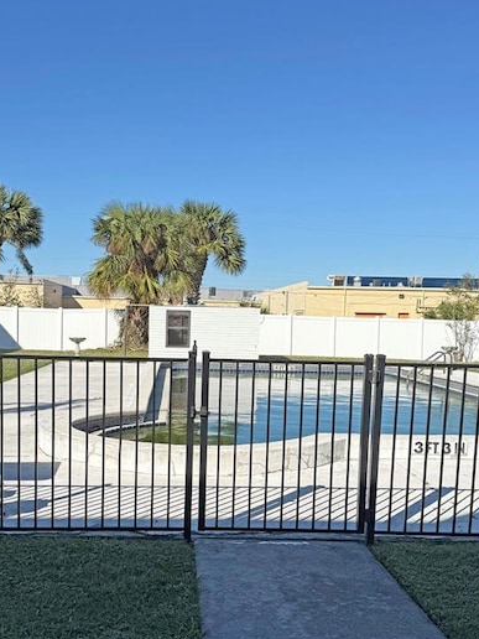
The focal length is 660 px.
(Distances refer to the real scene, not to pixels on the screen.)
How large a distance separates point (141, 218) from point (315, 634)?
887 inches

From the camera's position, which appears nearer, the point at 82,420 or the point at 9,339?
the point at 82,420

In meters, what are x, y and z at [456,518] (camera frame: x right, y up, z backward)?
(1.71, -1.57, -5.14)

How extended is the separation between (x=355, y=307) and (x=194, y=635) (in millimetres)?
43345

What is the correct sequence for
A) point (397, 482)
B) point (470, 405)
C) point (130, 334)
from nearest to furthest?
point (397, 482), point (470, 405), point (130, 334)

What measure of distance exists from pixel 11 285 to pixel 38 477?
100 feet

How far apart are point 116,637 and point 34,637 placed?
0.36 metres

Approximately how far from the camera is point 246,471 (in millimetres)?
6980

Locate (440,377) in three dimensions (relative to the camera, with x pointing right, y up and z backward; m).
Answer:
(5.72, -1.68, -19.12)

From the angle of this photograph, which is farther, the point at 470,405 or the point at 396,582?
the point at 470,405

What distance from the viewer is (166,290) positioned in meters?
24.7

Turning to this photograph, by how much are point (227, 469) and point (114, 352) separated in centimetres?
1813

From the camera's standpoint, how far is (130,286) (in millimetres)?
24165

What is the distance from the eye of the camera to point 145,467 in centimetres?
708

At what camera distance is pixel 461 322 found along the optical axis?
2390cm

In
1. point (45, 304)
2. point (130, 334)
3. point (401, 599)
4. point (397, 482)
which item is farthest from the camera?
point (45, 304)

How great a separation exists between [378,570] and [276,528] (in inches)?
46.3

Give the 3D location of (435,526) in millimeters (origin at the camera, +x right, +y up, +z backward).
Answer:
(1552, -1648, -5163)

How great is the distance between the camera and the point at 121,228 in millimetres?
24324

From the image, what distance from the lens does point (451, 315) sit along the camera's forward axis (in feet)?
90.1

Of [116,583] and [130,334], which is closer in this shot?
[116,583]

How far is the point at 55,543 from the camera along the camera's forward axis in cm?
408

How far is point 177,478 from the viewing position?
700 centimetres
